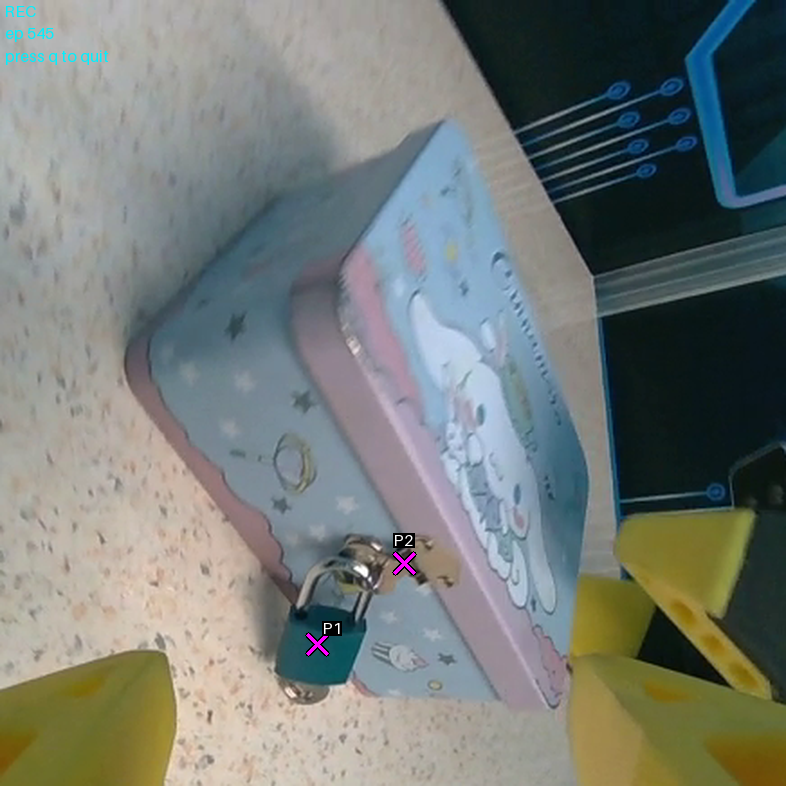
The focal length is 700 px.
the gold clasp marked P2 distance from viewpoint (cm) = 20.4
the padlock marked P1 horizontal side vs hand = left
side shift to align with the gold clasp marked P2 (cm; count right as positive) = 1.0
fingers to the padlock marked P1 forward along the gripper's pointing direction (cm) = 9.2
